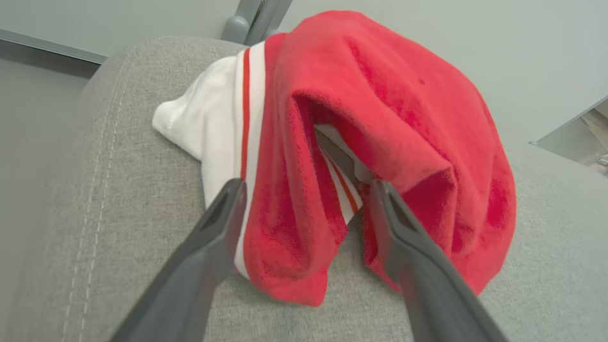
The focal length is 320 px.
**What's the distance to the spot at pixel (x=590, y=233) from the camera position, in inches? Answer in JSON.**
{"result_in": 15.4}

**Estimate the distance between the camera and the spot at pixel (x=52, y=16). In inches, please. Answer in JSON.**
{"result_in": 18.0}

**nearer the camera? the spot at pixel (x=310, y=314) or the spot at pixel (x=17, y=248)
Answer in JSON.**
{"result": "spot at pixel (x=310, y=314)"}

